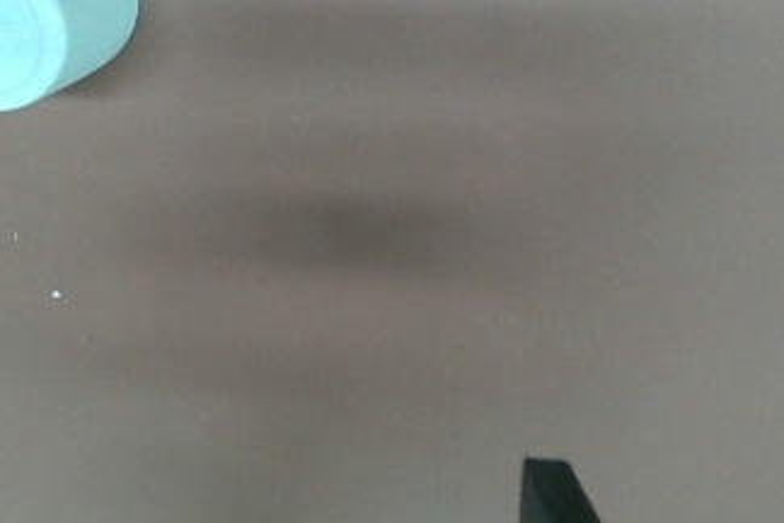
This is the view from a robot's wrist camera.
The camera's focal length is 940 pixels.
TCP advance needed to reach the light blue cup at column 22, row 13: 16.5 centimeters
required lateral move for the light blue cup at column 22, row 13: Left
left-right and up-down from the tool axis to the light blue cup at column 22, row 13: 8.7 centimeters left / 8.4 centimeters up
